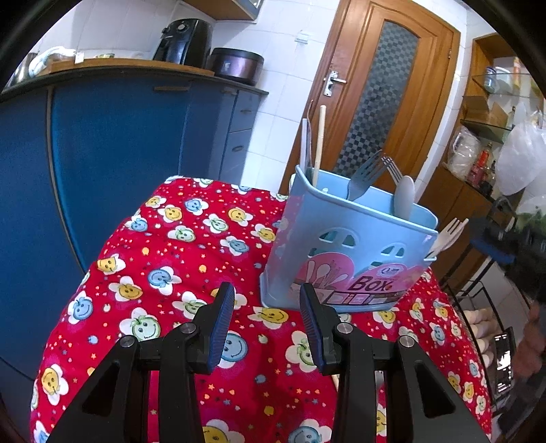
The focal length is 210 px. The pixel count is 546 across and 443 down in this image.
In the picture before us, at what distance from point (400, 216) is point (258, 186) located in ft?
4.53

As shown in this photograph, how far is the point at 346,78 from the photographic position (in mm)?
951

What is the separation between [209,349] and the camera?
0.227 feet

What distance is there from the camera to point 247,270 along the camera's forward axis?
255 mm

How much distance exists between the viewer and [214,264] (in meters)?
0.24

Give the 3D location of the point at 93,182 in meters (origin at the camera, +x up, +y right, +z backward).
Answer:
(0.118, -0.403, -0.349)

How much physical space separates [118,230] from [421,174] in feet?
5.19

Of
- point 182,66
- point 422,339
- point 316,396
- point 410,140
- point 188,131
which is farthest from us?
point 410,140

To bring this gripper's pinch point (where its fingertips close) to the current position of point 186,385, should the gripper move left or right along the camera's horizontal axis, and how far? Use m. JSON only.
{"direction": "left", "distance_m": 0.025}

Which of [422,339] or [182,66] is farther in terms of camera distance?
[182,66]

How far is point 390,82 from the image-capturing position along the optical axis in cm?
88.3

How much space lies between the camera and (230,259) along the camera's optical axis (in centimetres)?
25.9

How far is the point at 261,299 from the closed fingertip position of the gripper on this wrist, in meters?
0.10

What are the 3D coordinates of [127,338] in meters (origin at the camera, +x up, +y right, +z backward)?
(-0.044, -0.059, -0.065)

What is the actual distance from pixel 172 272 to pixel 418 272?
0.28m

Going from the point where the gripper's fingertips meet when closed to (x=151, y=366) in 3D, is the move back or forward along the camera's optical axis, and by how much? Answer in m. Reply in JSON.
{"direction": "back", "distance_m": 0.069}

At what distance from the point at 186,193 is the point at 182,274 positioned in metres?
0.18

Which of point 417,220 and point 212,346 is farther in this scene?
point 417,220

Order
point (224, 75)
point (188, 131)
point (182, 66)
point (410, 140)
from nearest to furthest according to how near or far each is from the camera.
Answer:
point (182, 66) → point (188, 131) → point (224, 75) → point (410, 140)

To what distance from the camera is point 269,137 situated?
4.293 feet

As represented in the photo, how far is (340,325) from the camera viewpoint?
0.08 m

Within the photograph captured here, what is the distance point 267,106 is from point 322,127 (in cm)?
127.0

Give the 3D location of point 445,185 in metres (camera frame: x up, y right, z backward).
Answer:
(0.267, 0.983, -0.847)

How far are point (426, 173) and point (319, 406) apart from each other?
59.62 inches

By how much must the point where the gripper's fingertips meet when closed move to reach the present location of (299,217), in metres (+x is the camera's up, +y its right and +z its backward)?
(0.046, 0.023, -0.026)

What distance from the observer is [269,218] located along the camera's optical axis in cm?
35.8
